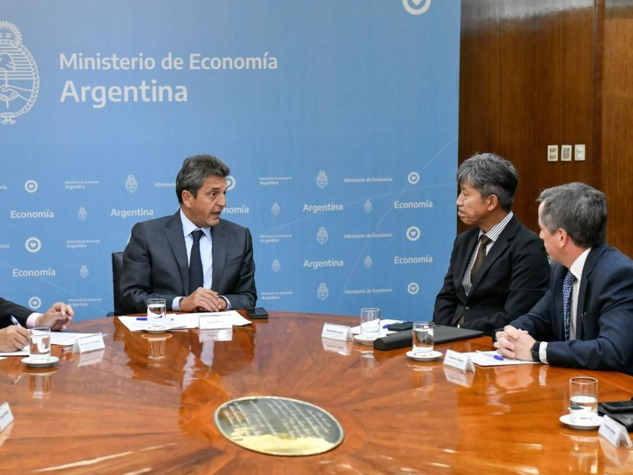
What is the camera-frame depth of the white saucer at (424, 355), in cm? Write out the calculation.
Opposite edges: (406, 355), (442, 355)
True size across the line of sight ≈ 12.9 cm
Apparent size = 442 - 406 = 36 px
Focal length ≈ 790 px
Distance from the camera = focal length · true size / apparent size = 790 · 12.9 / 36 = 283.1 cm
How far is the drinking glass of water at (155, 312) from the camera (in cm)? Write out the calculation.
Opposite edges: (156, 298), (156, 330)
True size across the line of sight ≈ 13.6 cm
Apparent size = 330 - 298 = 32 px
Distance from the camera = focal length · true size / apparent size = 790 · 13.6 / 32 = 335.8 cm
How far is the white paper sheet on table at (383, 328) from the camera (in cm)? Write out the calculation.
Opposite edges: (351, 334), (401, 321)
True size across the line of sight ≈ 22.3 cm
Apparent size = √((401 - 351)² + (334 - 321)²) = 52 px
Distance from the camera = focal length · true size / apparent size = 790 · 22.3 / 52 = 338.8 cm
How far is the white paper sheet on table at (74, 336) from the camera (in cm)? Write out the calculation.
Opposite edges: (51, 336), (104, 336)
True size across the line of sight ≈ 21.4 cm
Apparent size = 104 - 51 = 53 px
Distance from the camera = focal length · true size / apparent size = 790 · 21.4 / 53 = 319.0 cm
